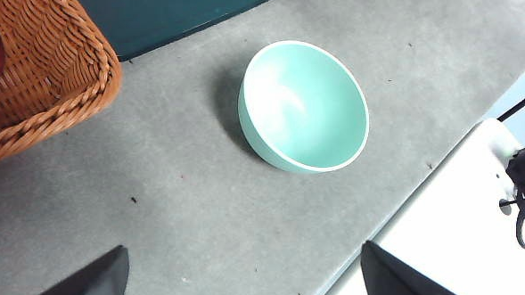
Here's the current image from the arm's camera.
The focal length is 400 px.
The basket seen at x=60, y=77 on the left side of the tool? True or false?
True.
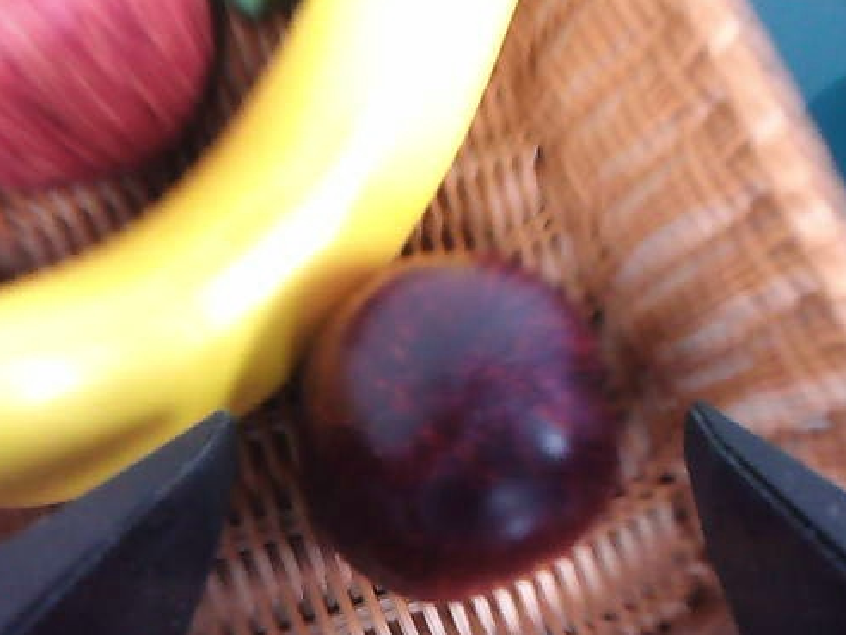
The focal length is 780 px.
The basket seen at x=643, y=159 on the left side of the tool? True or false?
False.
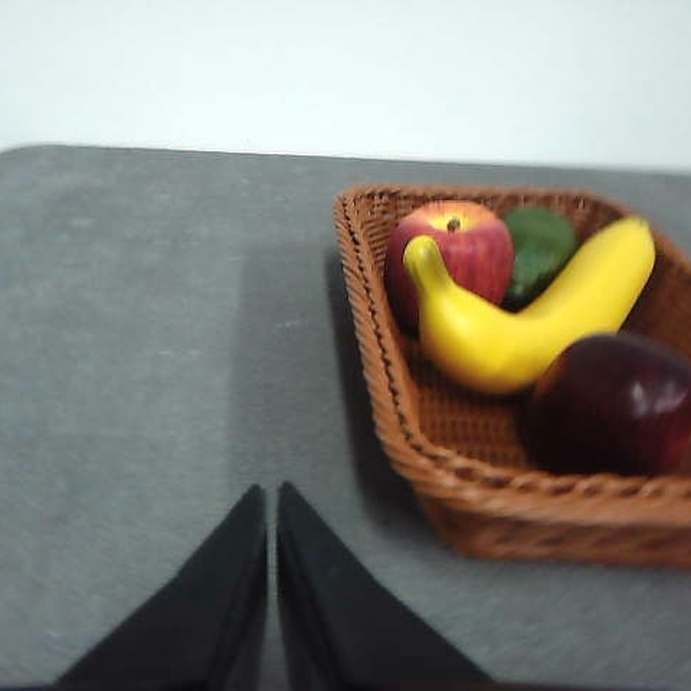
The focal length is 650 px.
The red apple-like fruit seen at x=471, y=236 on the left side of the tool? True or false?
False.
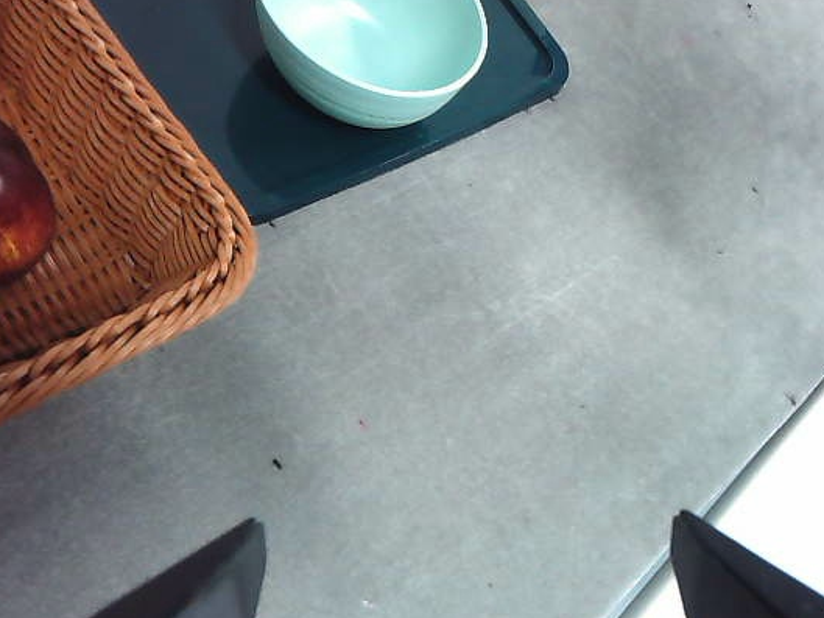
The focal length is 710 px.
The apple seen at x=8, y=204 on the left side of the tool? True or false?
True.
